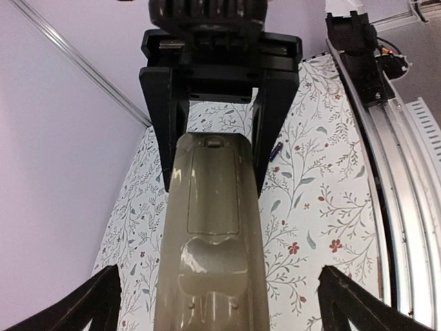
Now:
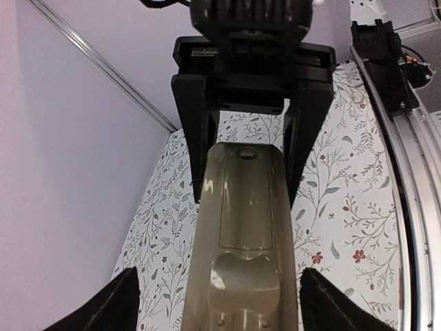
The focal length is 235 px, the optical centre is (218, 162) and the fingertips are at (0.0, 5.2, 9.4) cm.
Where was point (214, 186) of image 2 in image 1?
[182, 175]
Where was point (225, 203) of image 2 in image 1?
[193, 190]
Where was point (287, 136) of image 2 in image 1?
[255, 124]
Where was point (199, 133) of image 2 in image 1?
[167, 123]
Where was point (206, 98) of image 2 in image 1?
[173, 89]
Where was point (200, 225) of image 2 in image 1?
[169, 213]
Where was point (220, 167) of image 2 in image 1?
[188, 157]
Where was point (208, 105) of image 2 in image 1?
[176, 96]
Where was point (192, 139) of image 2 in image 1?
[160, 130]
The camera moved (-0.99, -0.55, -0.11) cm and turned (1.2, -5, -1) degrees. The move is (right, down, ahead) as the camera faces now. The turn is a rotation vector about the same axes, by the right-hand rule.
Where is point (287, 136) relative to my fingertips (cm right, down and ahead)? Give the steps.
Same point in image 1: (255, 124)
Lens distortion: too large to triangulate
Depth by eye ≈ 14.6 cm
Right of the camera = (x − centre x) × depth / focal length = (287 − 218) × 14.6 / 235 = 4.3 cm
Down from the camera = (y − centre y) × depth / focal length = (136 − 162) × 14.6 / 235 = -1.6 cm
Offset = (right, down, depth) − fingertips = (4.3, -1.6, 14.6) − (0.0, 5.2, 9.4) = (4.3, -6.8, 5.2) cm
If I closed now, would that point be between the fingertips? no
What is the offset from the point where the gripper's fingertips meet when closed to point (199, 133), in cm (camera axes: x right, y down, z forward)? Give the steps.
Same point in image 1: (167, 123)
Lens distortion: too large to triangulate
Depth by eye ≈ 13.4 cm
Right of the camera = (x − centre x) × depth / focal length = (199 − 218) × 13.4 / 235 = -1.1 cm
Down from the camera = (y − centre y) × depth / focal length = (133 − 162) × 13.4 / 235 = -1.7 cm
Offset = (right, down, depth) − fingertips = (-1.1, -1.7, 13.4) − (0.0, 5.2, 9.4) = (-1.1, -6.9, 4.0) cm
If I closed now, would that point be between the fingertips? no
